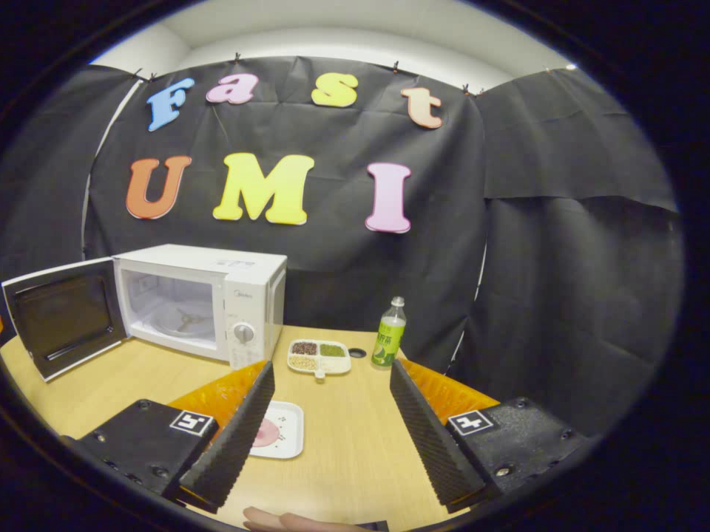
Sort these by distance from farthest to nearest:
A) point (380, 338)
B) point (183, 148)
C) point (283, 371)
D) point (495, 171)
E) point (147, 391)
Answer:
point (495, 171) → point (183, 148) → point (380, 338) → point (283, 371) → point (147, 391)

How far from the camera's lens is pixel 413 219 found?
3.009ft

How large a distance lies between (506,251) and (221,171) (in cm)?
118.5

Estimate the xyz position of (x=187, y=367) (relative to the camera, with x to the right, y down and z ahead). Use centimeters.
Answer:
(-37.6, 26.9, 39.4)

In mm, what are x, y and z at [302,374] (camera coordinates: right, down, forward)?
(-117, 293, 499)

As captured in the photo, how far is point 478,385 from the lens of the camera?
816 mm

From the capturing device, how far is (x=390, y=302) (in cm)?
95.8

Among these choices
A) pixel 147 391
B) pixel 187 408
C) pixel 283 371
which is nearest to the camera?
pixel 187 408

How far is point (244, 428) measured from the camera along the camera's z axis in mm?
72

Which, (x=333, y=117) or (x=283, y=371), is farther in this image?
(x=333, y=117)

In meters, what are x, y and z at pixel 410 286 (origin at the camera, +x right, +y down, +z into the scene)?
(0.234, 0.095, 0.965)

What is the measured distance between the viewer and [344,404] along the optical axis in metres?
0.412

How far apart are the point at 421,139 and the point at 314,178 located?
0.513 m

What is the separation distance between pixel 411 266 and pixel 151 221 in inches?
43.41

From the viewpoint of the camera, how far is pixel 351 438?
31.1 cm

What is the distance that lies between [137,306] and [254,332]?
39.9 cm

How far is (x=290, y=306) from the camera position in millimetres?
863

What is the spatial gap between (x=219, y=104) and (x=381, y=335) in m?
1.182

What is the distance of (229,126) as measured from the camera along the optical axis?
70.2 cm

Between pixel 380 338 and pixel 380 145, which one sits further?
pixel 380 145

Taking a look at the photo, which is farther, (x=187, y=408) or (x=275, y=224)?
(x=275, y=224)

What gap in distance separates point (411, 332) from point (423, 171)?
2.570 ft

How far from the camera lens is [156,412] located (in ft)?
0.161
